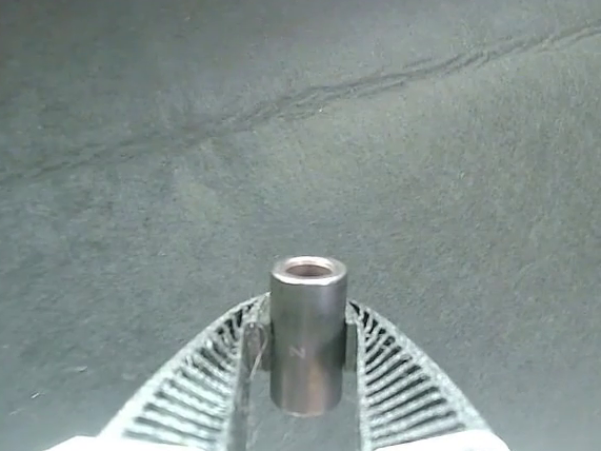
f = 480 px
Operator: Tell me the distance from the camera to the table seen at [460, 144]. I need it in inches. Return JSON.
Robot: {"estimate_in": 11.9}
Operator: Tell me the distance from the camera to the sleeve. I need it in inches. Return JSON.
Robot: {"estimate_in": 4.6}
Operator: Any idea how wide the sleeve is in inches? Return JSON.
Robot: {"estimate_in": 0.8}
